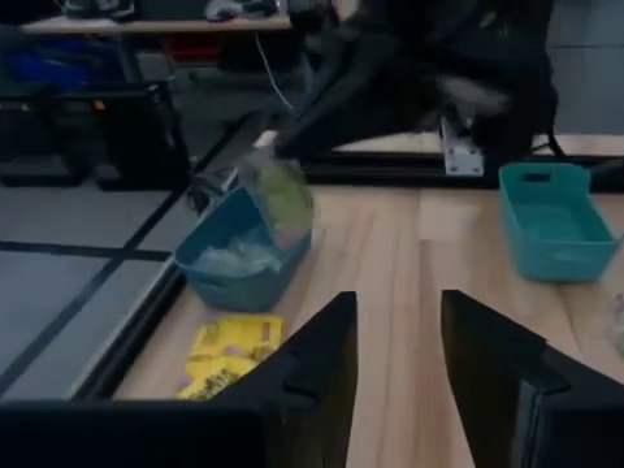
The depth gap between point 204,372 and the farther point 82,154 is 2.11m.
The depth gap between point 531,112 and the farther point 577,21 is 3.76m.
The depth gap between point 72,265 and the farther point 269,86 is 1.46m.
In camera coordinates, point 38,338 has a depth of 1.59m.
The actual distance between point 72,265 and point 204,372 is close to 1.83m.
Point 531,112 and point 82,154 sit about 2.69m from each other.
